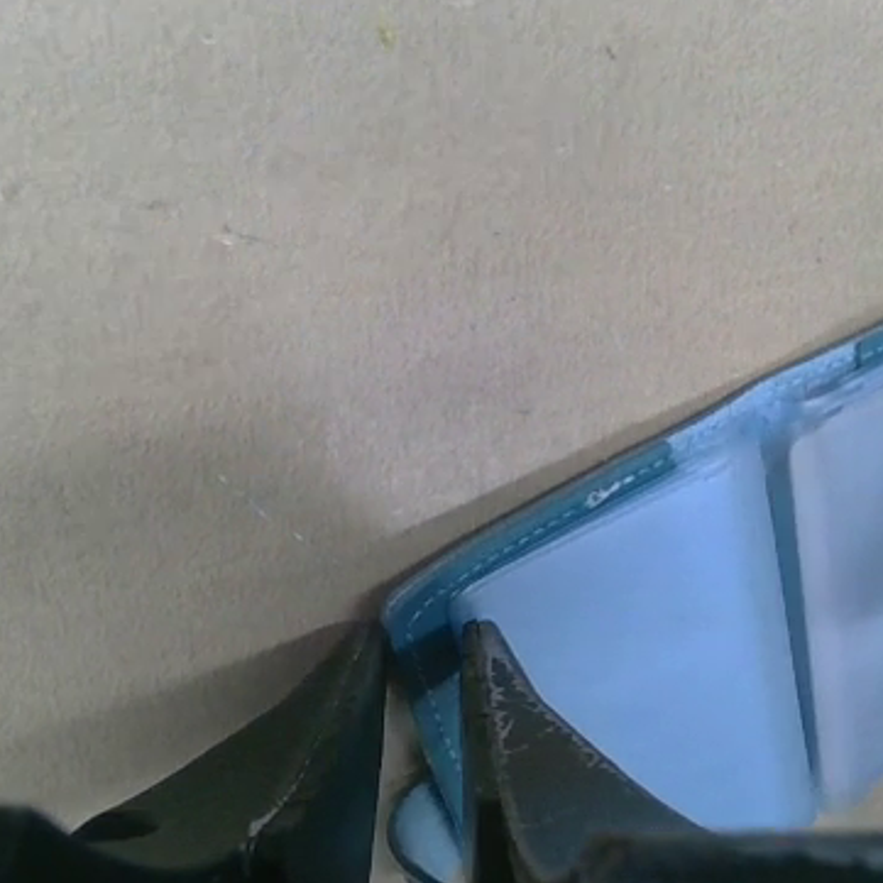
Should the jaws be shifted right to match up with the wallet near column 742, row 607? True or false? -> True.
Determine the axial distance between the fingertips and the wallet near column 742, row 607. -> About 0.8 in.
